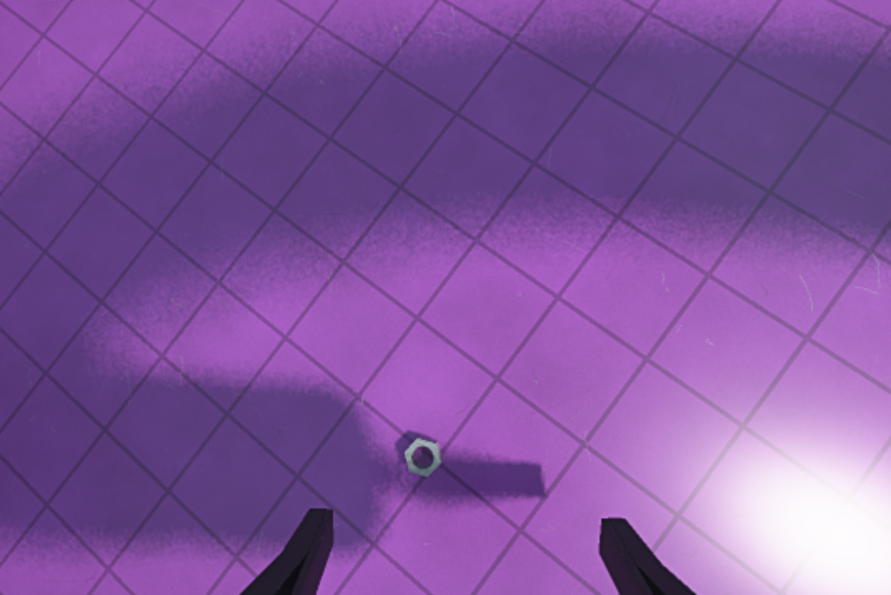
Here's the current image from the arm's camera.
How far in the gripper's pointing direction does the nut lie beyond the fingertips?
0.033 meters.
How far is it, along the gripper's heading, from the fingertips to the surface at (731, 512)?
0.023 meters.
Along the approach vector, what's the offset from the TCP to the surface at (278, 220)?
0.074 meters.
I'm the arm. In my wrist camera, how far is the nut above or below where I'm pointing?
0.004 meters up.
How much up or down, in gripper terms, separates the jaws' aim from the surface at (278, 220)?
0.098 meters up.
